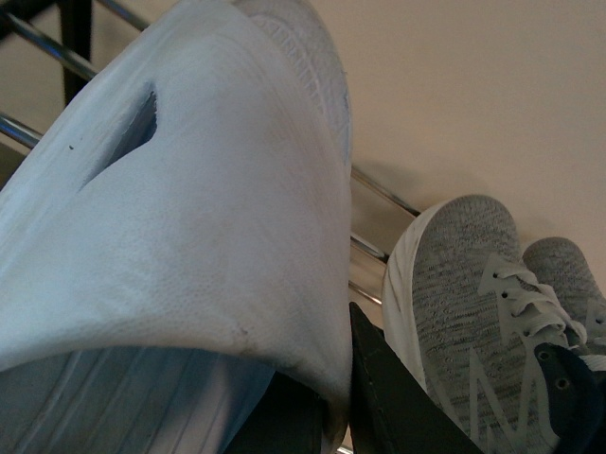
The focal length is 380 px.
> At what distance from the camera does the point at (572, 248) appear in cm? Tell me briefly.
Roughly 29.1 cm.
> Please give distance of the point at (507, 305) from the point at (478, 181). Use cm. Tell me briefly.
My estimate is 13.0 cm.
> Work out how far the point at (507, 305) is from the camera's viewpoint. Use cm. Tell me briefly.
It's about 19.0 cm away.
